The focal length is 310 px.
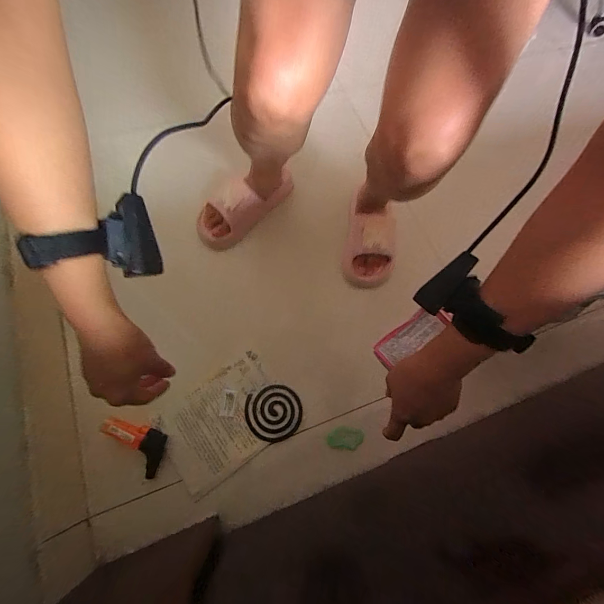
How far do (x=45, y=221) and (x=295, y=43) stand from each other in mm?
241

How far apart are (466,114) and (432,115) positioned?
2.8 centimetres

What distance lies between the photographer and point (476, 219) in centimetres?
68.3

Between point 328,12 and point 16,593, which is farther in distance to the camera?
point 16,593

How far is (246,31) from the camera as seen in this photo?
10.90 inches

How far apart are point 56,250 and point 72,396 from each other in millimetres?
431

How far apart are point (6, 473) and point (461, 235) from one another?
1.023 meters

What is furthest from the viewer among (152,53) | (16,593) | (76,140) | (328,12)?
(152,53)

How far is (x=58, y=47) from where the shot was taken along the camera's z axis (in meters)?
0.204

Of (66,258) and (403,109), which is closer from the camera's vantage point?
(66,258)

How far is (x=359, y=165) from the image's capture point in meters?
0.921

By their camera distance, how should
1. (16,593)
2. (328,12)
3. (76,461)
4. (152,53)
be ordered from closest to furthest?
1. (328,12)
2. (76,461)
3. (16,593)
4. (152,53)

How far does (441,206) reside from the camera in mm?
729

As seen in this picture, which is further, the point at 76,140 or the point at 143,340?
the point at 143,340

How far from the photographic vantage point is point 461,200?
70.1 cm

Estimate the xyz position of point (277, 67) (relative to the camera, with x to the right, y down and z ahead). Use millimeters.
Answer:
(-21, -201, 267)

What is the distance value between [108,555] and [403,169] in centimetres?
64.4

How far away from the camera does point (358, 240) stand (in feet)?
2.203

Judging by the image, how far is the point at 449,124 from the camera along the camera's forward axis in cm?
26.3

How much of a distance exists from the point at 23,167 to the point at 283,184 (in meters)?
0.559

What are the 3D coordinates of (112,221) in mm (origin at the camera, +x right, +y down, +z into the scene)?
(-149, -63, 245)

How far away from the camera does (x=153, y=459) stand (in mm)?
501

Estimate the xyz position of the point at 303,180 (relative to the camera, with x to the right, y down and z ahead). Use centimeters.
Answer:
(0.4, -36.1, 92.5)
